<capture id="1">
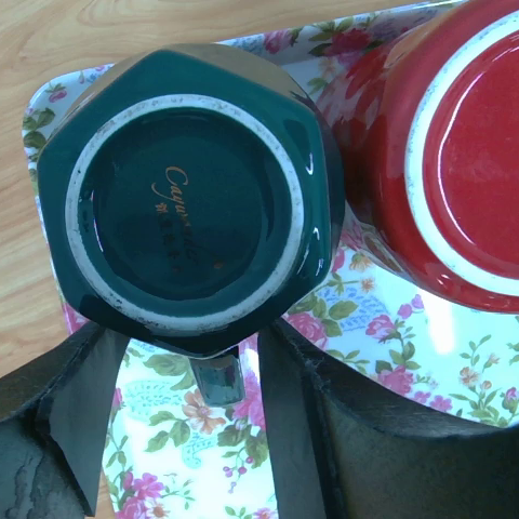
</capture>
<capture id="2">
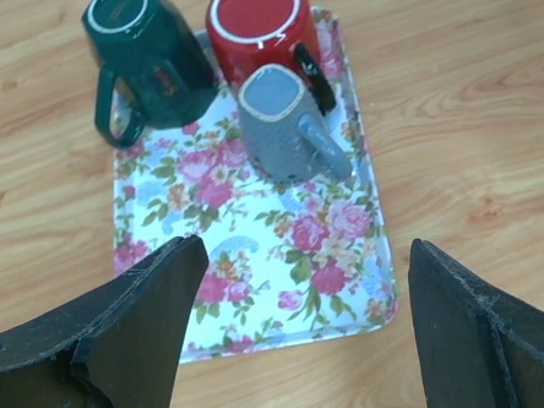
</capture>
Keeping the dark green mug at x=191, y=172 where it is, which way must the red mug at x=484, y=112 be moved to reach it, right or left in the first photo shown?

Left.

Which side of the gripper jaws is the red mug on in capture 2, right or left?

Left.

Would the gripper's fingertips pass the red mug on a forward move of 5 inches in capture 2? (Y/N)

N.

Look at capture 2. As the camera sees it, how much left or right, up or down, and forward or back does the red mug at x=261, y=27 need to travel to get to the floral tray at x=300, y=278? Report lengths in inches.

1 inch right, 7 inches down and 0 inches forward.

